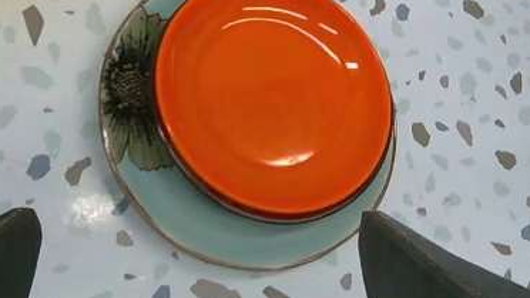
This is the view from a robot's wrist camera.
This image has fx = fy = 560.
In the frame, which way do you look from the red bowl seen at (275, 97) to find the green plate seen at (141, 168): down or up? Down
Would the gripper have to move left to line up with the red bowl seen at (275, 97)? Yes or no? No
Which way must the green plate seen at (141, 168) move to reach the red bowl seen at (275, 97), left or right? Right
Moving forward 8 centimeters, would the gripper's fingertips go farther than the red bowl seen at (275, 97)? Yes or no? No
